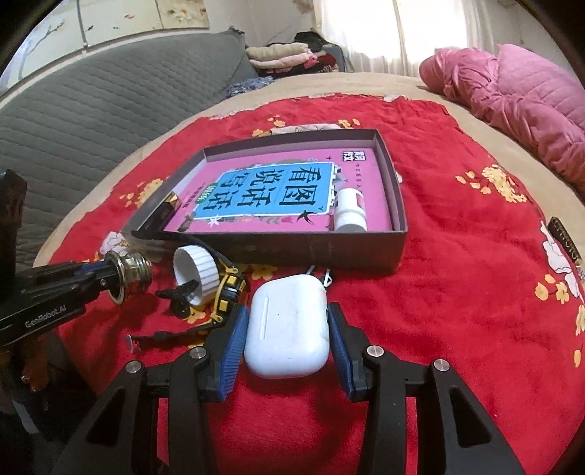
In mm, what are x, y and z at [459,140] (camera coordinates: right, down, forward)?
(327, -212, 301)

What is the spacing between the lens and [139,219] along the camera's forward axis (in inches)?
9.93

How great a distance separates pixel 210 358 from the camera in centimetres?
7.4

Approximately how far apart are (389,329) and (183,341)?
0.149 m

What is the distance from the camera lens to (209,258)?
171 mm

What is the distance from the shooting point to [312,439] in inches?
3.65

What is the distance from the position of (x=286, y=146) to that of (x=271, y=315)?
296mm

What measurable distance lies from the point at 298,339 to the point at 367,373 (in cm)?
3.6

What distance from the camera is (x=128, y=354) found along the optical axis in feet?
0.472

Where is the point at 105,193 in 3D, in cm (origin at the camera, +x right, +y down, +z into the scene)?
(-47.6, -14.9, 43.2)

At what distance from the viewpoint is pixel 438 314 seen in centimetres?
12.5

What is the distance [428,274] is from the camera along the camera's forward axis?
14.8 centimetres

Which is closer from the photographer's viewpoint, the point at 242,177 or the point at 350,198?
the point at 350,198

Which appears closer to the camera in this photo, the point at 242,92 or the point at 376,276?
the point at 376,276

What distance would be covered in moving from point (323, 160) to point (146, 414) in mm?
315

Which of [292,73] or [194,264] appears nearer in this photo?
[194,264]

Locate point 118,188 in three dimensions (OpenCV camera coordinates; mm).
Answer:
(-391, -144, 398)

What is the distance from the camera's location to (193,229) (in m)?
0.239

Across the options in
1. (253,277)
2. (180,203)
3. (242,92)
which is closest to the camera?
(253,277)

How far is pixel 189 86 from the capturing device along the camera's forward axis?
2.899 ft

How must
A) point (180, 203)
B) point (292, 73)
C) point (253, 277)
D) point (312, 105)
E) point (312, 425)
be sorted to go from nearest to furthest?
1. point (312, 425)
2. point (253, 277)
3. point (180, 203)
4. point (312, 105)
5. point (292, 73)

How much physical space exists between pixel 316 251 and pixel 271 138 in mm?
249

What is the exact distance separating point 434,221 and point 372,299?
0.115m
